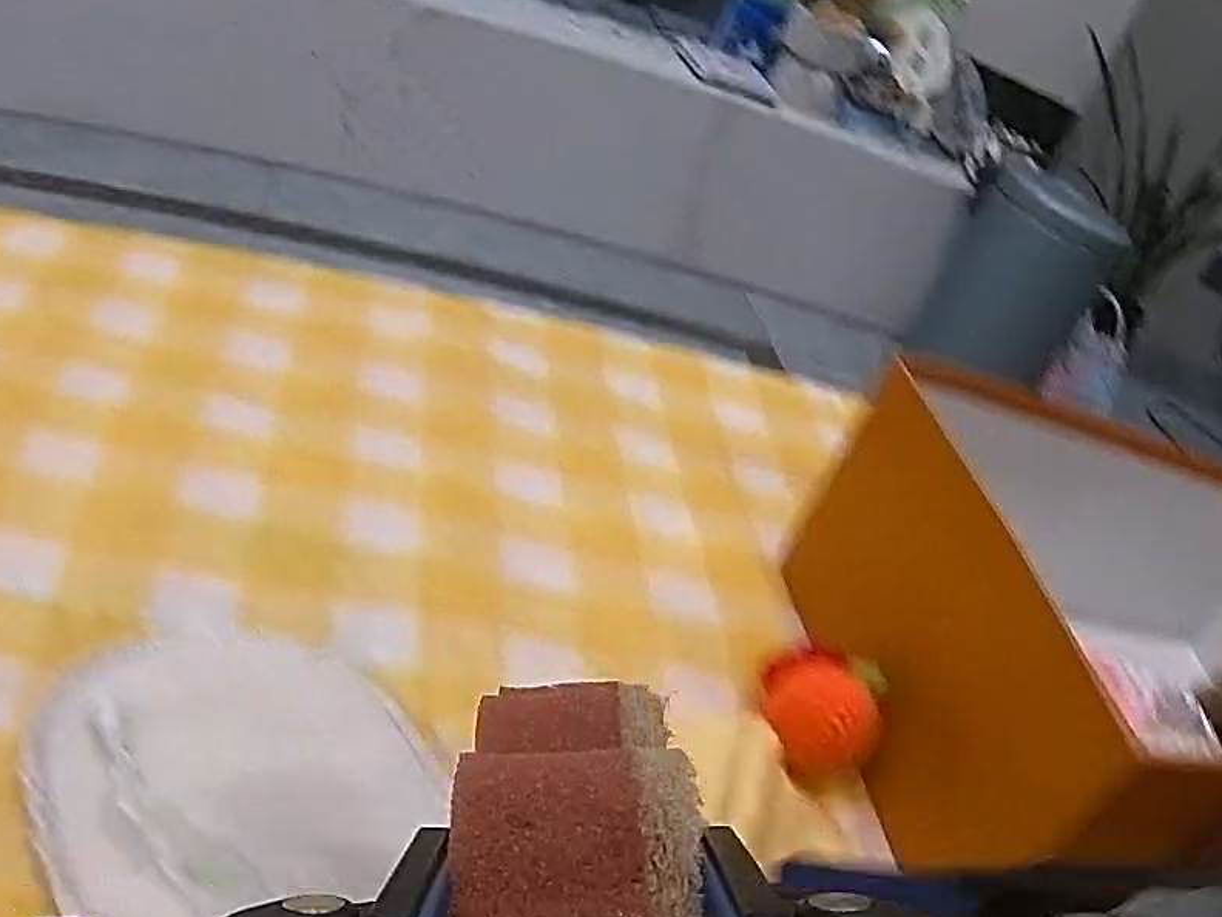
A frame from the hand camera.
Told to pick the object farther left in the photo, which should the robot choose: the orange knitted ball or the brown sponge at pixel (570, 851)?

The brown sponge

Would the orange knitted ball have to move leftward in the picture to reach its centre?

Yes

With focus locked on the orange knitted ball, does the brown sponge sit in front of the focus or behind the focus?

In front of the focus

To make 'the brown sponge is ___ the camera than the orange knitted ball' false, which would you put in the blank, farther from or closer to?

Farther from

